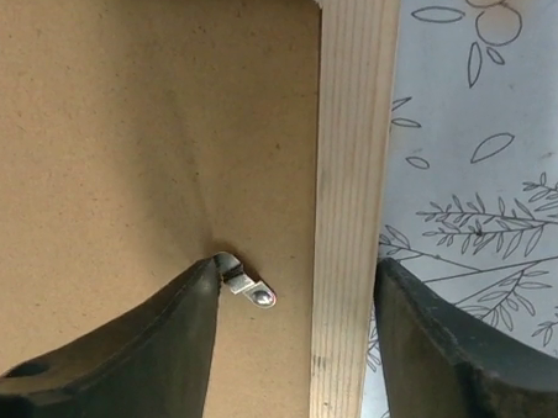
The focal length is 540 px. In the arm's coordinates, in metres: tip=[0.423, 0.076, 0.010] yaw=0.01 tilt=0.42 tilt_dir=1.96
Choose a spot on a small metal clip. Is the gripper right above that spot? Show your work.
Small metal clip: pixel (251, 287)
Going straight down, the gripper lands at: (296, 264)
Error right in the image ≈ -0.013 m
Error up in the image ≈ -0.009 m
Image right, in the arm's axes = (cos(yaw), sin(yaw)) = (cos(0.01), sin(0.01)) = (1.000, 0.010)
Image up, in the arm's axes = (-sin(yaw), cos(yaw)) = (-0.010, 1.000)
Move = error right × image right + error up × image up = -0.013 × (1.000, 0.010) + (-0.009) × (-0.010, 1.000) = (-0.013, -0.009) m
New position = tip + move = (0.423, 0.076) + (-0.013, -0.009) = (0.410, 0.067) m
Length of the move = √((-0.013)² + (-0.009)²) = 0.016 m
Lined up (within 0.02 m)? 0.016 < 0.02, so yes
